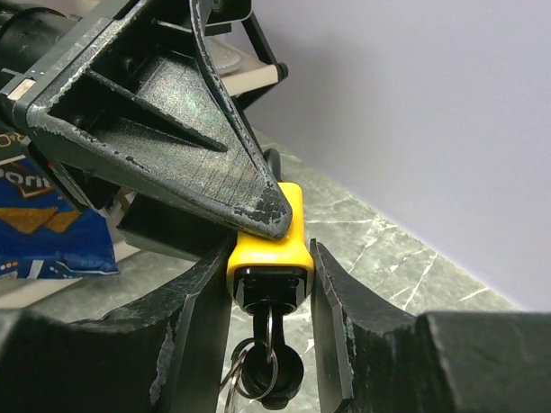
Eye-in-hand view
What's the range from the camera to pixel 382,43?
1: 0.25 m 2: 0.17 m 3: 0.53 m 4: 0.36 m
3
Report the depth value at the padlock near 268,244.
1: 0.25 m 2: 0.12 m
2
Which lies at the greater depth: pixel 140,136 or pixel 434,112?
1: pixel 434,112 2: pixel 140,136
1
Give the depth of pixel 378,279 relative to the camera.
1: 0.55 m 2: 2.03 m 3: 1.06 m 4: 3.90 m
1
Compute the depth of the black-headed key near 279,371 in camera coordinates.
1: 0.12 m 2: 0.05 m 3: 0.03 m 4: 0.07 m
1
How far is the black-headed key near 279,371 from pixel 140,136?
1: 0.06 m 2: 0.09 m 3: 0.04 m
2
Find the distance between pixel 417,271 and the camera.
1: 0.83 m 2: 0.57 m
2
